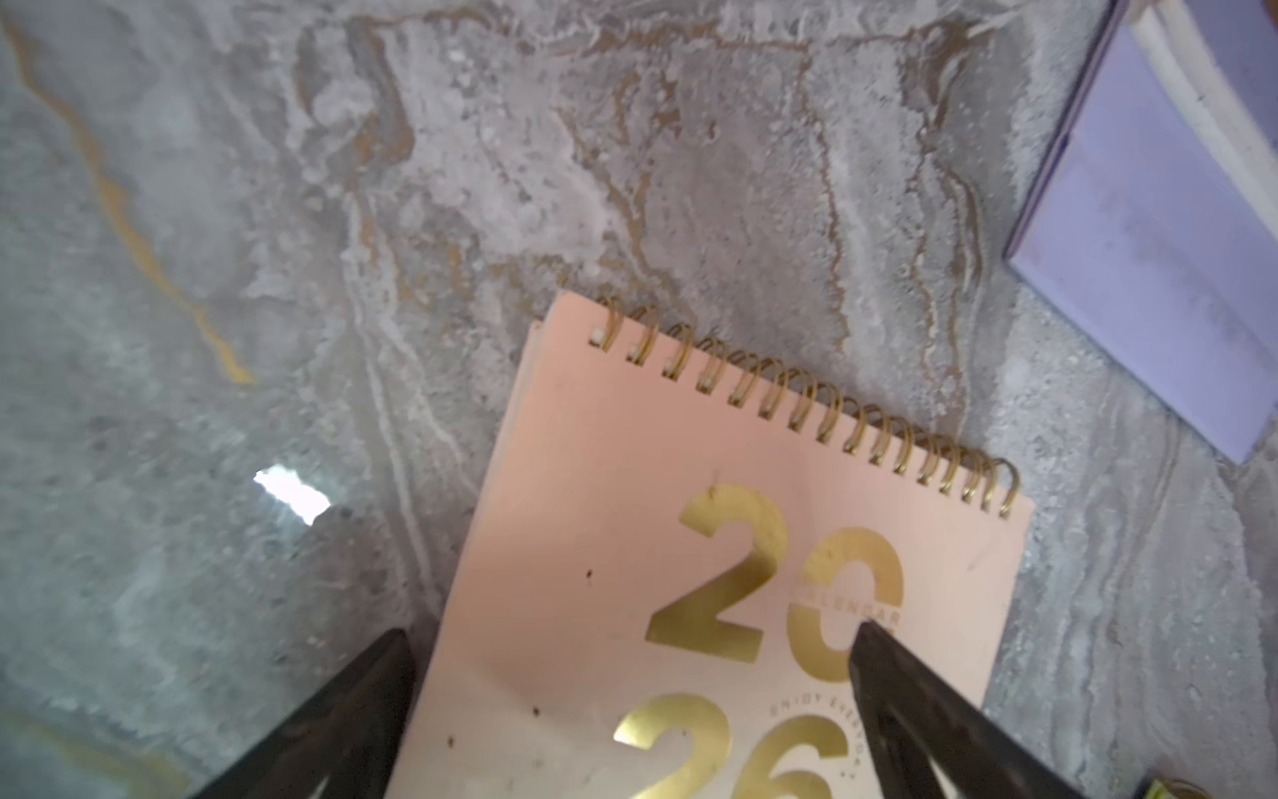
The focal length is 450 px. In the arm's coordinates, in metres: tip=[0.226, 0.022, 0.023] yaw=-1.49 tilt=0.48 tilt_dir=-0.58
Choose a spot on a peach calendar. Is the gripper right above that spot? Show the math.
Peach calendar: pixel (623, 518)
Where the gripper would land: (634, 646)
Error right in the picture ≈ -0.002 m
Error up in the picture ≈ 0.026 m
Picture right, in the arm's axes = (cos(yaw), sin(yaw)) = (cos(-1.49), sin(-1.49)) = (0.081, -0.997)
Picture up, in the arm's axes = (-sin(yaw), cos(yaw)) = (0.997, 0.081)
Move = error right × picture right + error up × picture up = -0.002 × (0.081, -0.997) + 0.026 × (0.997, 0.081) = (0.026, 0.004) m
Target = tip + move = (0.226, 0.022) + (0.026, 0.004) = (0.252, 0.026) m
Length of the move = √(0.026² + 0.004²) = 0.026 m
Lined up (within 0.02 m)? 0.026 ≥ 0.02, so no
